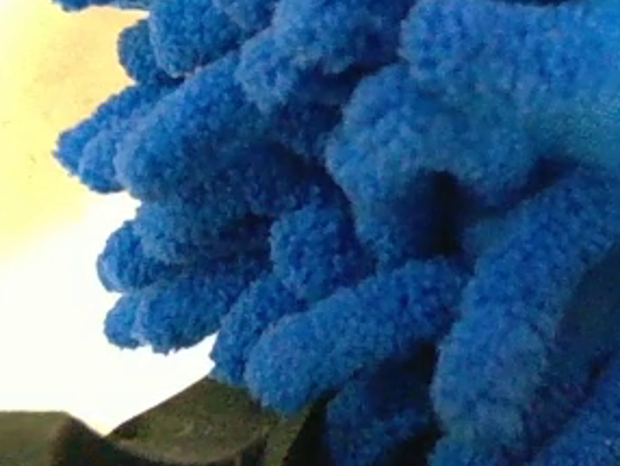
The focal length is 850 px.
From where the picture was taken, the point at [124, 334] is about 11.0 cm away.
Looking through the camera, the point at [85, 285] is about 44.6 cm away.
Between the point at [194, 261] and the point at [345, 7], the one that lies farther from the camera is the point at [194, 261].
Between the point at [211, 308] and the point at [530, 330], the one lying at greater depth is the point at [211, 308].
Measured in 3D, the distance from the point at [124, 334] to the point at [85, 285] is 34.7 cm.
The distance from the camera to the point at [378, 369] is 8.8 cm.
